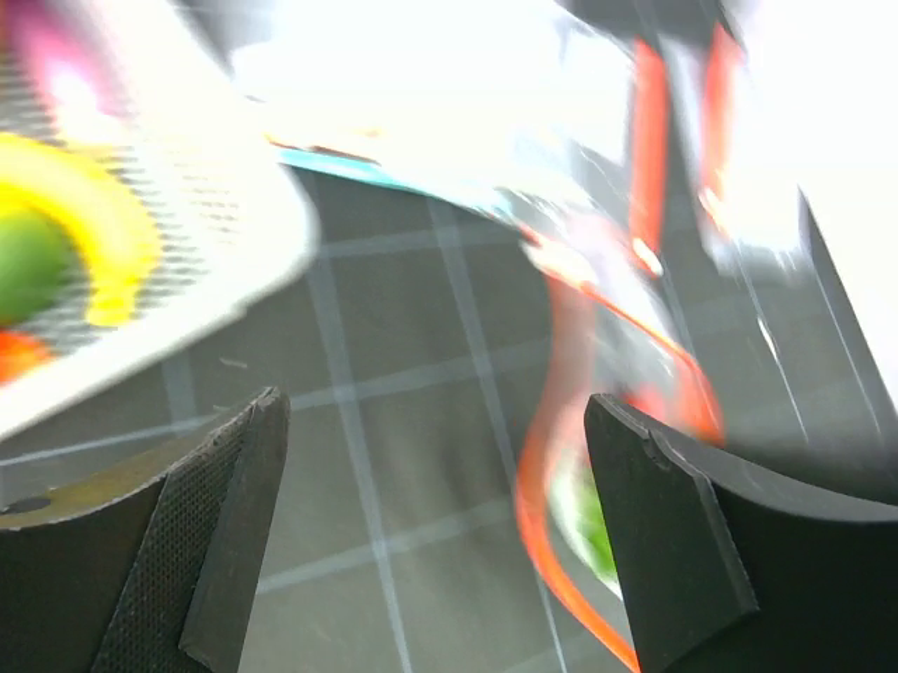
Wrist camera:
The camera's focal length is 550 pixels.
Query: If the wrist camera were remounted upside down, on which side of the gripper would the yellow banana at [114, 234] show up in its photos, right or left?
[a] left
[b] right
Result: b
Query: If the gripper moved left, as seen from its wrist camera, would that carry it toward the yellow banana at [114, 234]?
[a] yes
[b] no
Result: a
